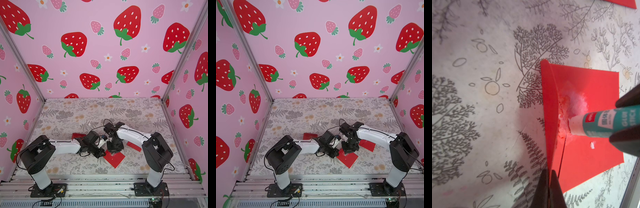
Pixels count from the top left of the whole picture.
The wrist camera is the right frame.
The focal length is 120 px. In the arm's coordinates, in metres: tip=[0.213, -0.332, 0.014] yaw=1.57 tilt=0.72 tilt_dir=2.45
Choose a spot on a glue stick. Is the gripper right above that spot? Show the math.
Glue stick: at (605, 120)
Where the gripper would land: (549, 171)
Gap right in the image ≈ 0.014 m
Gap up in the image ≈ 0.041 m
Image right, in the arm's axes = (cos(yaw), sin(yaw)) = (cos(1.57), sin(1.57)) = (0.001, 1.000)
Image up, in the arm's axes = (-sin(yaw), cos(yaw)) = (-1.000, 0.001)
Move = gap right × image right + gap up × image up = 0.014 × (0.001, 1.000) + 0.041 × (-1.000, 0.001) = (-0.041, 0.014) m
Target = tip + move = (0.213, -0.332) + (-0.041, 0.014) = (0.172, -0.318) m
Distance to move = √((-0.041)² + 0.014²) = 0.043 m
Lined up (within 0.02 m)? 0.043 ≥ 0.02, so no
